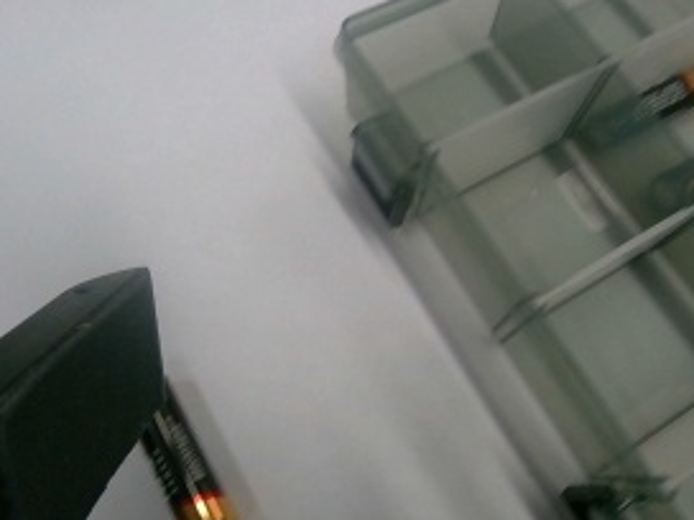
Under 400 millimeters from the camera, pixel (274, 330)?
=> yes
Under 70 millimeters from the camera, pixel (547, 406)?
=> no
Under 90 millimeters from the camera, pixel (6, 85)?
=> no
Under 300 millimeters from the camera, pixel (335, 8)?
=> yes
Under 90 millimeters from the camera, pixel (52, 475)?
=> yes
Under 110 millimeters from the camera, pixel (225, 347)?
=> no
